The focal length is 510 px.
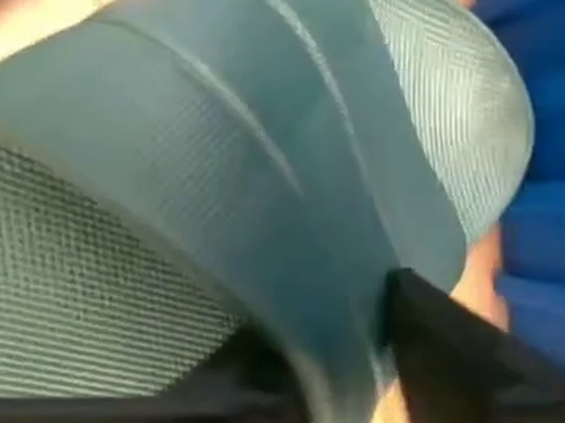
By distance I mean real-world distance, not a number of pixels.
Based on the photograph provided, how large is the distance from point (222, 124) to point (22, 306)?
5.1cm

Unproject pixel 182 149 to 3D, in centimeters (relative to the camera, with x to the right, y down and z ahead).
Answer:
(-1.8, -1.1, 9.1)

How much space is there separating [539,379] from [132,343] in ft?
0.24

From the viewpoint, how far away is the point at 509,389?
0.189ft

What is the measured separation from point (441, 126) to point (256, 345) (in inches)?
4.58

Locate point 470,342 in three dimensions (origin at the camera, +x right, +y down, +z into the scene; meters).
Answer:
(0.026, 0.018, 0.070)

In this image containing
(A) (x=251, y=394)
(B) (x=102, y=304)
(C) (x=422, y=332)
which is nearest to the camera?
(A) (x=251, y=394)

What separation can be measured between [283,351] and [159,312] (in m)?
0.04

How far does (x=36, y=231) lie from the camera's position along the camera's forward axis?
0.316 ft

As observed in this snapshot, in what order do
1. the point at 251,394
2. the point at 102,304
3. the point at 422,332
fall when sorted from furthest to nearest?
the point at 102,304
the point at 422,332
the point at 251,394

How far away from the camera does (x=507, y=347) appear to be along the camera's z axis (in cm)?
6.9

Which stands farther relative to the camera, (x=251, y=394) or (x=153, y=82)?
(x=153, y=82)

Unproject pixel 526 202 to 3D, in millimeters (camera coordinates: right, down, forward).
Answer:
(106, -4, 215)

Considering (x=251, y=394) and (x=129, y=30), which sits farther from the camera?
(x=129, y=30)

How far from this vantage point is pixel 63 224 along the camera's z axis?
0.10 meters

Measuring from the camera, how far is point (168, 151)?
0.09 m

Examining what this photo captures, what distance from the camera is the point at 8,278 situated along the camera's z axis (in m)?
0.10

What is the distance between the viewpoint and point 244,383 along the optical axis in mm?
61

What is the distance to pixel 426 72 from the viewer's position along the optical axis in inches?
6.34

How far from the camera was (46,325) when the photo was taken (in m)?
0.10

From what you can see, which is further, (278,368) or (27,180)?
(27,180)

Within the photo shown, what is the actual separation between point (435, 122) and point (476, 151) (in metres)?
0.02

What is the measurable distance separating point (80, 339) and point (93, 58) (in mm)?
53
